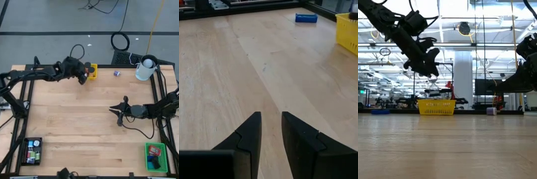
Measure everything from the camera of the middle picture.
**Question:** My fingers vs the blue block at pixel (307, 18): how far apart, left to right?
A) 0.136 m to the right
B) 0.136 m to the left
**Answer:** A)

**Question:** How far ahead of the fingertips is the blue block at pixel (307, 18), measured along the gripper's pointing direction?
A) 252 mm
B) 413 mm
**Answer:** B)

